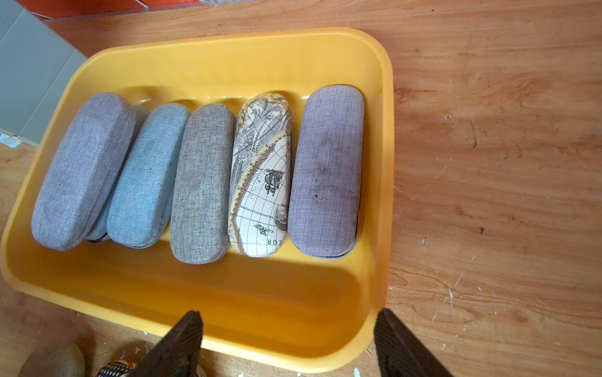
<question>Taking depth into account, what's the distance between pixel (365, 358) and pixel (268, 96)? Report lengths in meters.</question>
<answer>Around 0.247 metres.</answer>
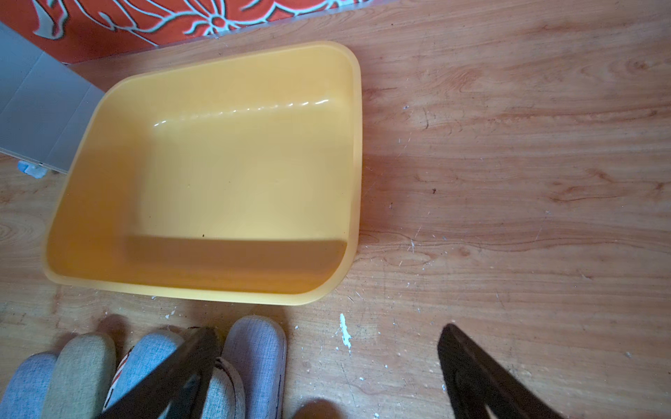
<question>Taking depth into account, what's the distance between pixel (172, 26) and pixel (534, 261)? Report lengths in meters.</question>
<answer>Around 0.643 metres.</answer>
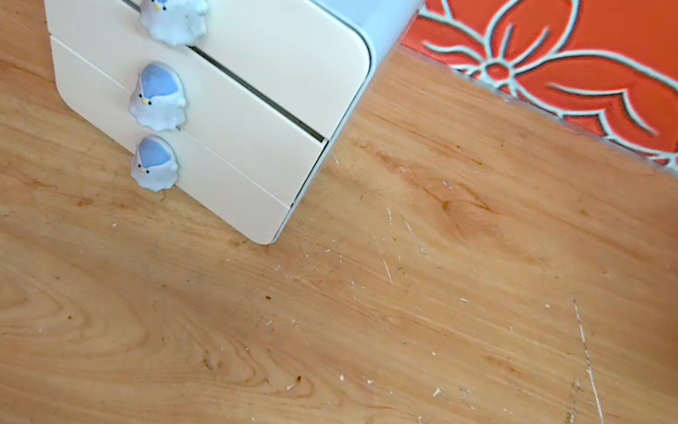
<question>Taking depth into account, what's the distance between pixel (469, 314) and pixel (260, 89)? Report lengths in meters.</question>
<answer>Around 0.220 metres.</answer>
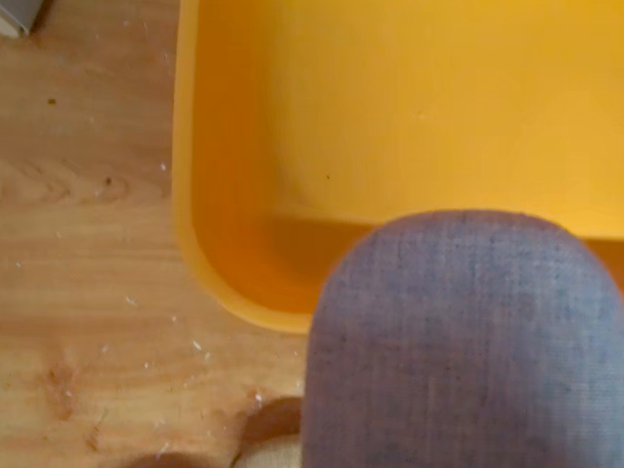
<question>Taking depth into account, what's the distance between pixel (296, 233) and pixel (192, 162)? Report lengths in meters.</question>
<answer>Around 0.077 metres.</answer>
